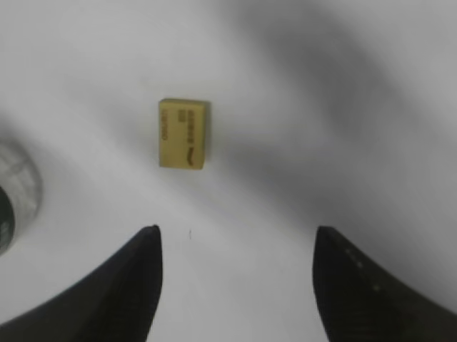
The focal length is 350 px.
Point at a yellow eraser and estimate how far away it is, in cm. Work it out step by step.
Pixel: (183, 117)
Edges: (179, 167), (184, 100)
Size in pixels = √((184 - 179)² + (167 - 100)²) = 67 px
Actual size ≈ 3.3 cm
Distance = focal length × actual size / size in pixels = 350 × 3.3 / 67 = 17.2 cm
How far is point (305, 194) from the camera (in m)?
0.186
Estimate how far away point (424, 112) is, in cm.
17.0
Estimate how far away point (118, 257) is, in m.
0.095
